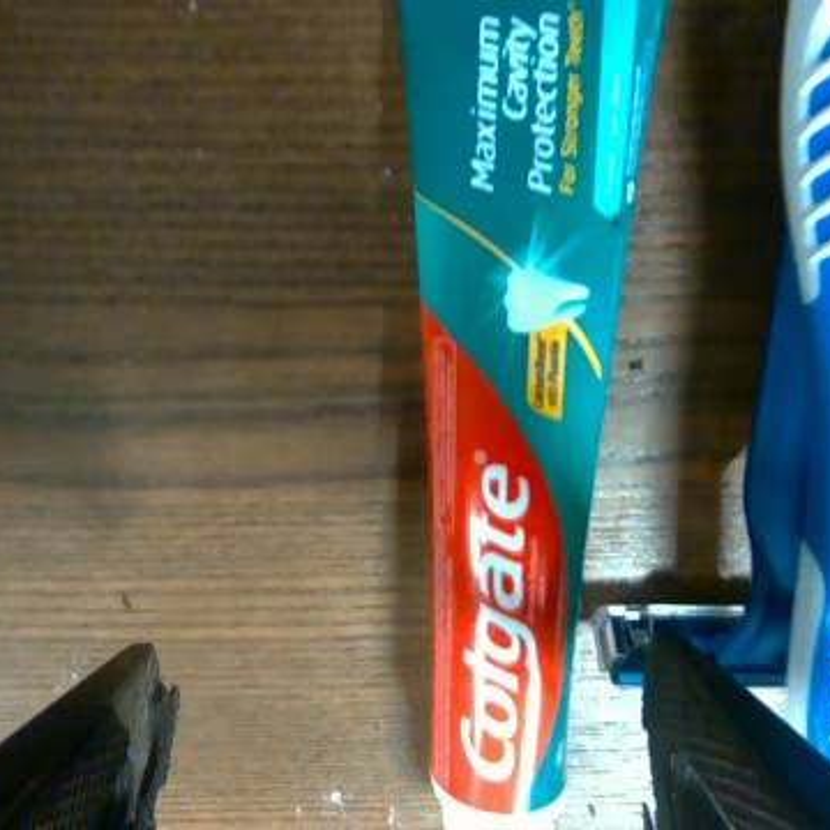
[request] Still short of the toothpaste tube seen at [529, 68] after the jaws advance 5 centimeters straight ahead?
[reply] no
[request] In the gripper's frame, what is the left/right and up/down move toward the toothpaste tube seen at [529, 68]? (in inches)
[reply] Shift 0.7 inches right and 2.8 inches up.
